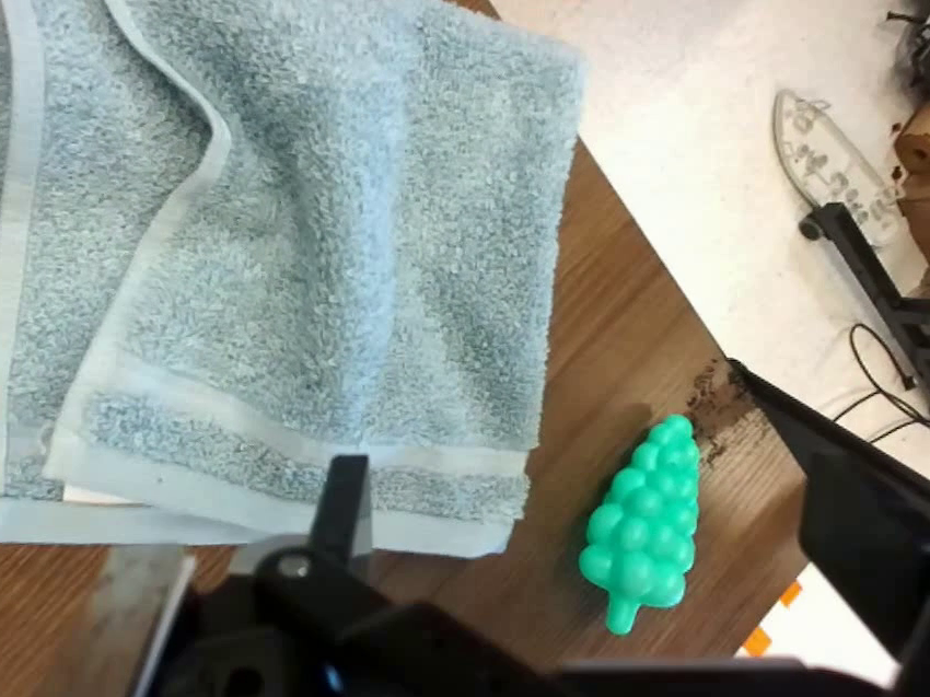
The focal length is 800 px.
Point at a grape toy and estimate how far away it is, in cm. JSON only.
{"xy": [647, 513], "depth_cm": 28.3}
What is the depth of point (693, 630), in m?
0.35
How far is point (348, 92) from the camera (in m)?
0.24
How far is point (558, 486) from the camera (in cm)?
31.3
